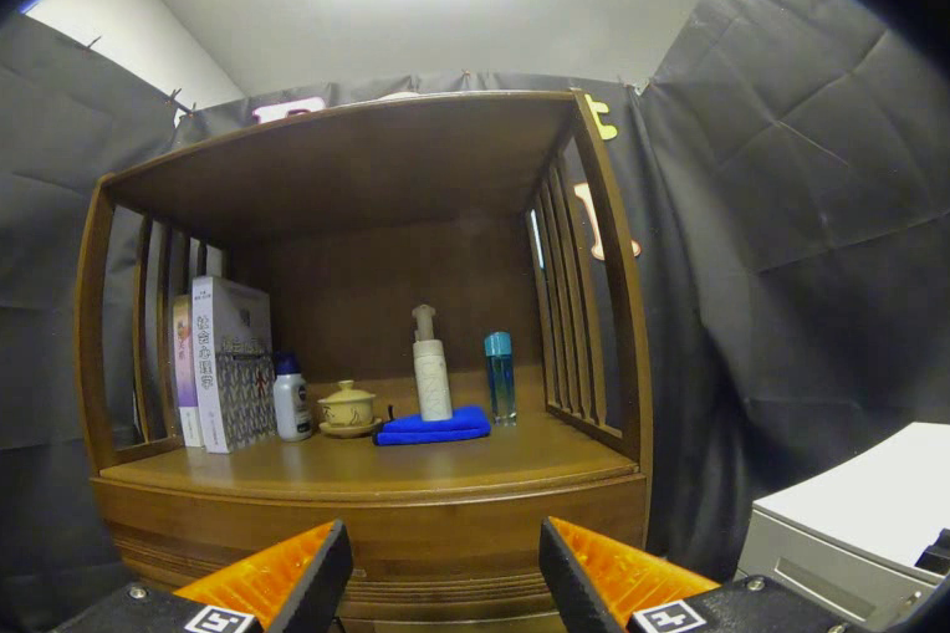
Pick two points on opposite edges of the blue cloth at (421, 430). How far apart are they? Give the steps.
Real size ≈ 13.6 cm
Endpoints: (375, 438), (487, 419)
Size in pixels = √((487 − 375)² + (438 − 419)²) = 114 px
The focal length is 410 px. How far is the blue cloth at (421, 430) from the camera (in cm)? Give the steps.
Distance = focal length × real size ÷ size in pixels = 410 × 13.6 ÷ 114 = 48.9 cm
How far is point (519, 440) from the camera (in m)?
0.443
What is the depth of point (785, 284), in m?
0.711
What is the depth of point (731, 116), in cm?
74.2
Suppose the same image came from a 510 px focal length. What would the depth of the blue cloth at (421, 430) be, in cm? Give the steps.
Distance = focal length × real size ÷ size in pixels = 510 × 13.6 ÷ 114 = 60.8 cm
